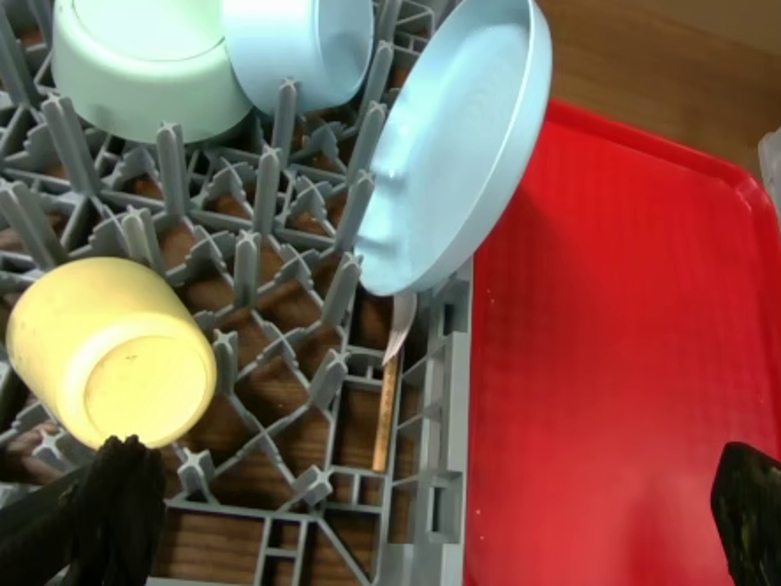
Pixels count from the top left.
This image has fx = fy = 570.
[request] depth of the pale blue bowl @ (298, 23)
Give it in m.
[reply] 0.316
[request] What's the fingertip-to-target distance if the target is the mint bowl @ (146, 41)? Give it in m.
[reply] 0.305
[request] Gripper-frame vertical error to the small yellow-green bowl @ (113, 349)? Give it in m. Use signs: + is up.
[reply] -0.046
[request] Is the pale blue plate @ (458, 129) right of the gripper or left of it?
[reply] right
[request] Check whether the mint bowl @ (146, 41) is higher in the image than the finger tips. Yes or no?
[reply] yes
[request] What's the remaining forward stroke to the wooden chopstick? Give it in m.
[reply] 0.191
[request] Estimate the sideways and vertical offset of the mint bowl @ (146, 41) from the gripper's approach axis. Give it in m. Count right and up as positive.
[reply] -0.157, 0.049
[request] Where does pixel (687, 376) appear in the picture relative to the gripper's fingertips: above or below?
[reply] above
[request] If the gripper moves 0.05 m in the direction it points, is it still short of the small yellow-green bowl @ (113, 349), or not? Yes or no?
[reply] yes
